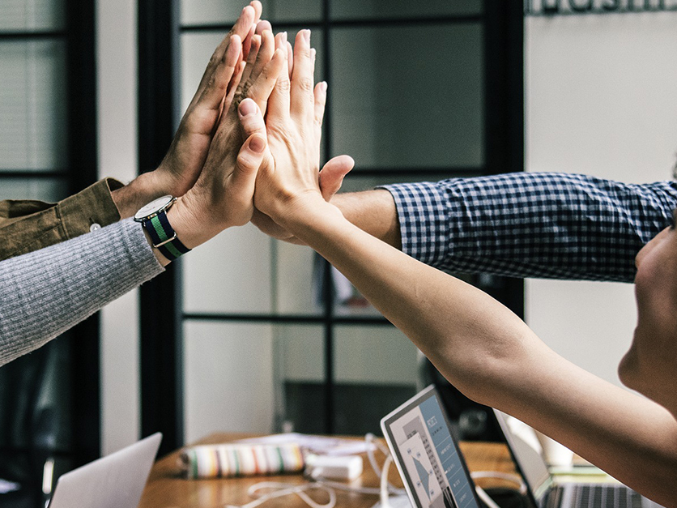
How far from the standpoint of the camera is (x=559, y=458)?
211cm

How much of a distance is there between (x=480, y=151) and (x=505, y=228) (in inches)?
75.1

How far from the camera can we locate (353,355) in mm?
3423

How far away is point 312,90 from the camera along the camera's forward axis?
141 centimetres

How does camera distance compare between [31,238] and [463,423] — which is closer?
[31,238]

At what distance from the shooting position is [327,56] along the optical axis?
132 inches

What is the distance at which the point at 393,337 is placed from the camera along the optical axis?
3395 millimetres

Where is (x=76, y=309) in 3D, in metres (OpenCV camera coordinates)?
(-0.31, 0.07, 0.94)

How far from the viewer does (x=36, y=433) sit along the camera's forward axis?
114 inches

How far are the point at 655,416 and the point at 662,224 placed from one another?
0.51 m

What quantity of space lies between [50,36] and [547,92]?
6.80 feet

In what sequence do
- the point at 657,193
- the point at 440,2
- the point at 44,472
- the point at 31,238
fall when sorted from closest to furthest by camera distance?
1. the point at 31,238
2. the point at 657,193
3. the point at 44,472
4. the point at 440,2

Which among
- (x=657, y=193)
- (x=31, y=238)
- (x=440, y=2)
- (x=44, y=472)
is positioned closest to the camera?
(x=31, y=238)

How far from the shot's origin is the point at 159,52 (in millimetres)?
3367

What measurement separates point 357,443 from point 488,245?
103 cm

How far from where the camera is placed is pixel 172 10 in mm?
3375

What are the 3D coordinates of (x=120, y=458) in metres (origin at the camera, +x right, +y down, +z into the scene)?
(-0.33, 0.31, 1.21)

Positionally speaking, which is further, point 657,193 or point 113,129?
point 113,129

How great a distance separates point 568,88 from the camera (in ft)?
10.7

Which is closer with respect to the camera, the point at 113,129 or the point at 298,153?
the point at 298,153

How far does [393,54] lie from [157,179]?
7.08 feet

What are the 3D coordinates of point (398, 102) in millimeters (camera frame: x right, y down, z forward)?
(246, -621, 3343)

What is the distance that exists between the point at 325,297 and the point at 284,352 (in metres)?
0.30
